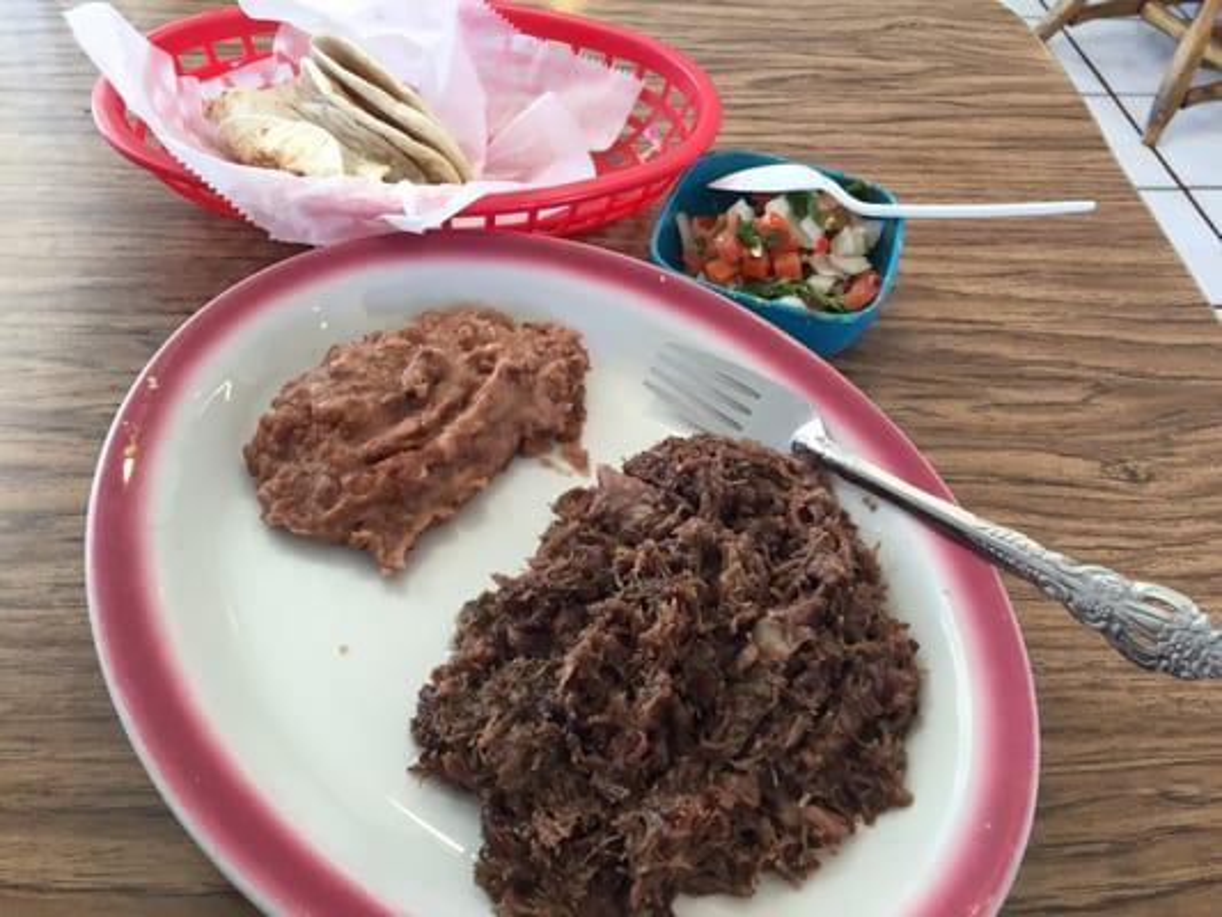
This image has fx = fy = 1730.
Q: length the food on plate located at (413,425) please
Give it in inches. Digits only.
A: 4.6
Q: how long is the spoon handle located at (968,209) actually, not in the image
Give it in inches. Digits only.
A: 3.5
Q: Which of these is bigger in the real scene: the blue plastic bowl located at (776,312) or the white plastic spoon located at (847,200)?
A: white plastic spoon
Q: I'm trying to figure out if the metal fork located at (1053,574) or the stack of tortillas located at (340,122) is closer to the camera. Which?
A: metal fork
